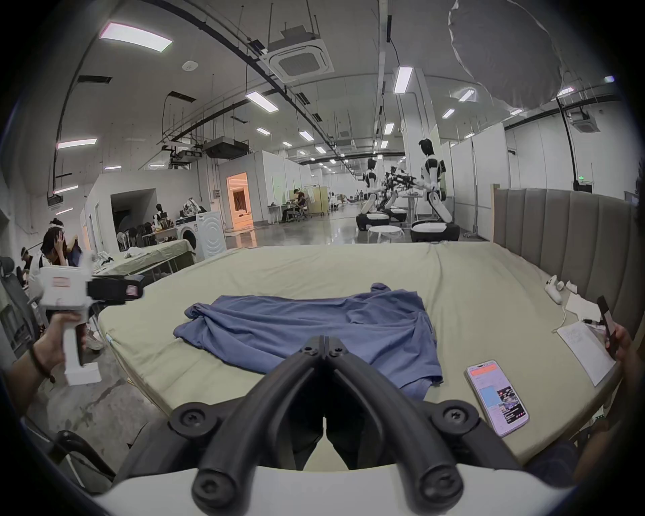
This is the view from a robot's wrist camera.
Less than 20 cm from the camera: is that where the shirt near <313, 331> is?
No
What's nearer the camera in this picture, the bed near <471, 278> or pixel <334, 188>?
The bed near <471, 278>
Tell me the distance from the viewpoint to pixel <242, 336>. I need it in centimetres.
Approx. 39.1 cm
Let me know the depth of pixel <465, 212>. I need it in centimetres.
Approx. 299.8 cm
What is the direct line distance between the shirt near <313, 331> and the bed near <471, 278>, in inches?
Approx. 22.3 in
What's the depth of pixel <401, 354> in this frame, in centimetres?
Approx. 28.8 cm
